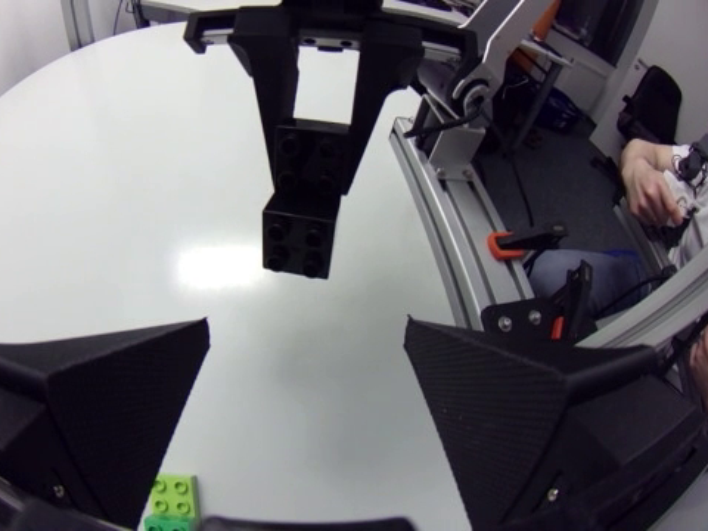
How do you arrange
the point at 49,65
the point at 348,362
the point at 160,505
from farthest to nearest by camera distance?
the point at 49,65, the point at 348,362, the point at 160,505

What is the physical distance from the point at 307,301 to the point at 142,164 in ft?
0.85

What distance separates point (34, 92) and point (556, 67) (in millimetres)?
2047

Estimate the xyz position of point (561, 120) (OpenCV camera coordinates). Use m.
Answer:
(1.766, -1.126, 2.195)

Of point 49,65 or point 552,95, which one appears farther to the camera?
point 552,95

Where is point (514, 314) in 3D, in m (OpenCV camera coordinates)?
(0.143, 0.045, 0.272)

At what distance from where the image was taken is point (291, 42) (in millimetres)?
135

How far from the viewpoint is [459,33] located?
14.1cm

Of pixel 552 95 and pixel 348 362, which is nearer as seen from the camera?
pixel 348 362

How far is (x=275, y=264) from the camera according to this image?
0.15m

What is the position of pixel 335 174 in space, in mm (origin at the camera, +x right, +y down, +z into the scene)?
(-8, -41, 147)

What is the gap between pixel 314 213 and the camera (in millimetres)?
144

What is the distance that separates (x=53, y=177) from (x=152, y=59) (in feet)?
1.11

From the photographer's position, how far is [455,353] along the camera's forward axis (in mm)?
80

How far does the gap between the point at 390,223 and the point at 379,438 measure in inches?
8.51

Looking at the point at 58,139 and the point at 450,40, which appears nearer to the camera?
the point at 450,40

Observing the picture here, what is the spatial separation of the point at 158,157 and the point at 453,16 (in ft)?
4.45

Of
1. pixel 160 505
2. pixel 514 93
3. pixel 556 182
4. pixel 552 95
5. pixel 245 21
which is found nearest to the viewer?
pixel 245 21

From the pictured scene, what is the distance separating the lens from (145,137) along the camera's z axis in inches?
13.83

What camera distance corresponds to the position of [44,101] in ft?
1.17

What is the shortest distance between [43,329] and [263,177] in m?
0.29

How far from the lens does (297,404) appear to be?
0.792 ft

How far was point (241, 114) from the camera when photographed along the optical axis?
0.41 meters
